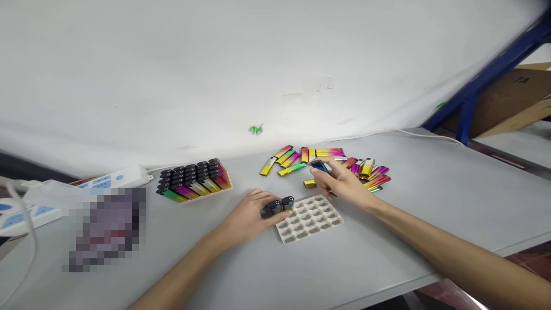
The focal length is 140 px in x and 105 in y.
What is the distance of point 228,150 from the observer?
0.430m

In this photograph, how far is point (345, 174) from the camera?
23.8cm

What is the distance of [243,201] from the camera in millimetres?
249

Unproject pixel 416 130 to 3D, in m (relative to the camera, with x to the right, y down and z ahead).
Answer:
(0.535, -0.128, 0.532)

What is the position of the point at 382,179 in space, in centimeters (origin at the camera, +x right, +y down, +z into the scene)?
(23.8, 7.3, 31.3)

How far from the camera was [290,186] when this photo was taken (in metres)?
0.326

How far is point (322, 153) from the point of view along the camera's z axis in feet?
1.342

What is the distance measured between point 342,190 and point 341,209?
3.78 inches

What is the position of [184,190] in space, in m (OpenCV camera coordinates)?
(-0.180, 0.089, 0.263)

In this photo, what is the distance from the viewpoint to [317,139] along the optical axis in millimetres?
446

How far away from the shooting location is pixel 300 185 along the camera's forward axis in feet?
1.067

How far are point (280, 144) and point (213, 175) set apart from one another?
0.233 metres

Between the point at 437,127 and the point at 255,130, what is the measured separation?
2.275 feet

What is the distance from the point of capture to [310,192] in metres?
0.315

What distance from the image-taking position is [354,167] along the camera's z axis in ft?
1.139

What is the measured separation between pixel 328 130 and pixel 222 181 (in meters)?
0.361
